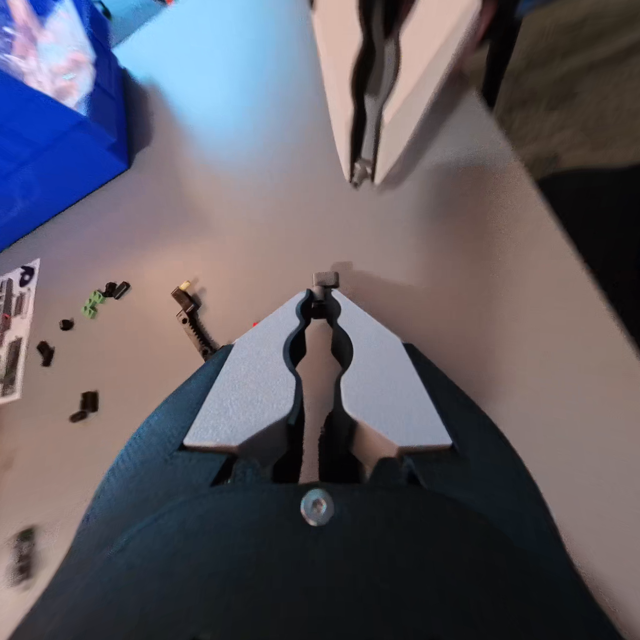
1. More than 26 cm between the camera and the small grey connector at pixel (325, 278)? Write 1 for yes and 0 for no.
0
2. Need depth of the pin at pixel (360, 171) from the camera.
about 12.8 cm
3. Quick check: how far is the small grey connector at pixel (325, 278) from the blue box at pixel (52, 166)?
about 30.1 cm
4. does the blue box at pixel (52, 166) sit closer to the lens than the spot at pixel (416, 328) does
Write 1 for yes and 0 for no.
0
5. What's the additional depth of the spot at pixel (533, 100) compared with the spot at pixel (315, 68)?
about 69.3 cm
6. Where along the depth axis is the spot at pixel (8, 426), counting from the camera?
about 24.1 cm
